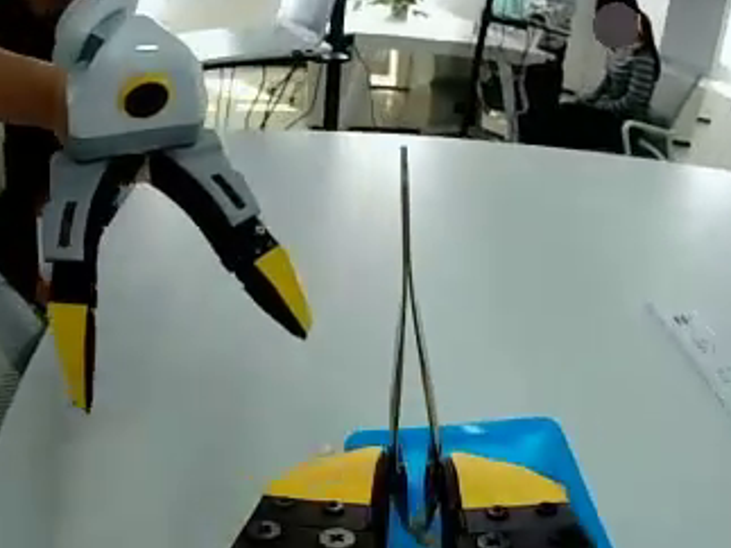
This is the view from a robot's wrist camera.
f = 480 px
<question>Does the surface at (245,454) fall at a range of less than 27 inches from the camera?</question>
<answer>yes</answer>
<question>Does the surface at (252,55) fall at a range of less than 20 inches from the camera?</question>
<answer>no</answer>
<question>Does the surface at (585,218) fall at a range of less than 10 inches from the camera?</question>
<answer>no</answer>
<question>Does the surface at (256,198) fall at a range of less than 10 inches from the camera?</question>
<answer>no</answer>
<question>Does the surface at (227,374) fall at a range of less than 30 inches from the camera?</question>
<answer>yes</answer>
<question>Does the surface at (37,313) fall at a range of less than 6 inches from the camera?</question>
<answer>no</answer>
